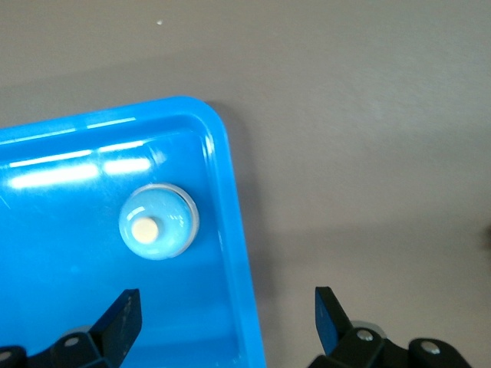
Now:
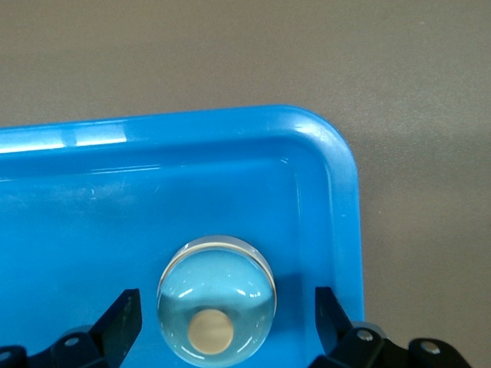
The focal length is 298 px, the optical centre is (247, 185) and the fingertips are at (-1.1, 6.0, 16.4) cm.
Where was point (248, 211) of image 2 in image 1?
[178, 166]
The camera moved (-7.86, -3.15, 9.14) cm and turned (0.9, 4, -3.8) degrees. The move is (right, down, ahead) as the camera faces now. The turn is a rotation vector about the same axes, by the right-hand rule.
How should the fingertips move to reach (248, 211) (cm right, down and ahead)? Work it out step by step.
Match in image 1: (178, 166)
Lens distortion: small
With the camera's turn undone = (178, 166) rotated by (-0.9, -4, 3.8) degrees = (157, 165)
Parallax in x = 157 - 248 = -91 px
Pixels from centre = 157 - 247 = -90 px
Depth = (focal length * move right - pixels from centre * move ahead) / parallax = (298 * (-7.86) - (-90) * 9.14) / (-91) = (-2342.28 - (-822.6)) / (-91) = -1519.68 / (-91) = 16.7 cm
Right of the camera = (x - centre x) * depth / focal length = (248 - 247) * 16.7 / 298 = 0.1 cm
Down from the camera = (y - centre y) * depth / focal length = (211 - 185) * 16.7 / 298 = 1.5 cm
From the fingertips = (right, down, depth) - fingertips = (0.1, 1.5, 16.7) - (-1.1, 6.0, 16.4) = (1.2, -4.5, 0.3) cm
Between the fingers? no
